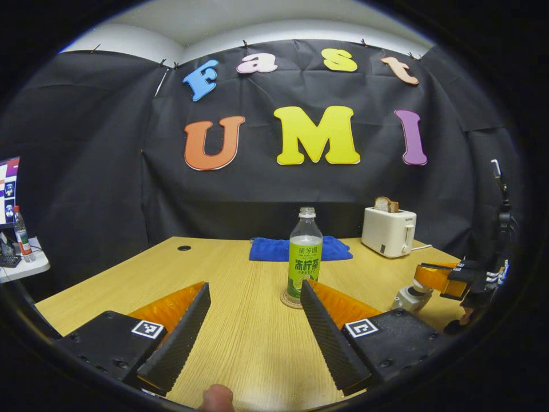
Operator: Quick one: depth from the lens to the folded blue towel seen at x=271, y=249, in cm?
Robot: 55.1
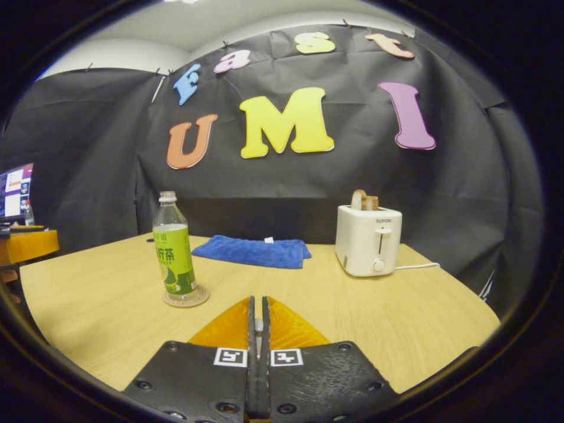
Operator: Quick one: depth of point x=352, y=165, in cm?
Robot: 61.8
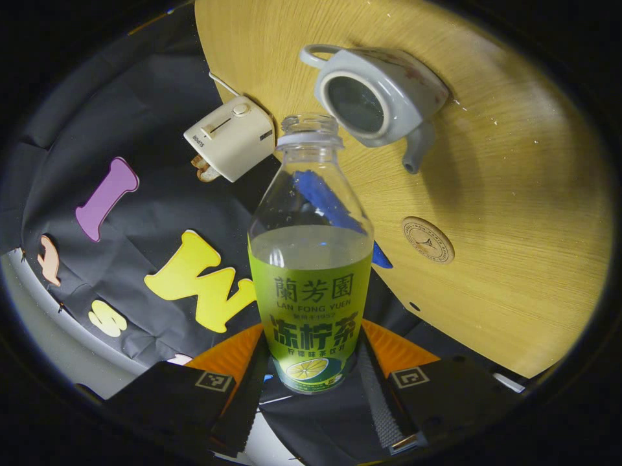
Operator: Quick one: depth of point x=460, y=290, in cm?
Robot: 32.9
